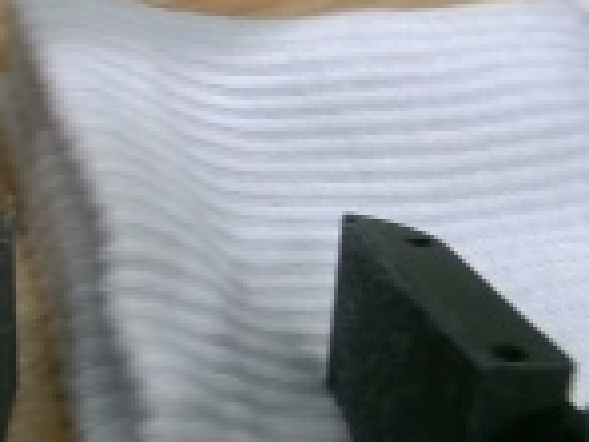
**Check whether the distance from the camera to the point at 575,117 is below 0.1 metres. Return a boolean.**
false

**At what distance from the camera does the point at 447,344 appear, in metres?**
Its depth is about 0.082 metres.

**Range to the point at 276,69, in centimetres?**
Depth: 18.3 centimetres.

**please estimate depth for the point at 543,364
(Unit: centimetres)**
The point at 543,364 sits about 7.9 centimetres away.

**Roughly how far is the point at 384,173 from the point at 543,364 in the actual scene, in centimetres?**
Straight line: 11.0 centimetres.

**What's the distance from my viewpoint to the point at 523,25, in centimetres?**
The camera is 21.7 centimetres from the point at 523,25.

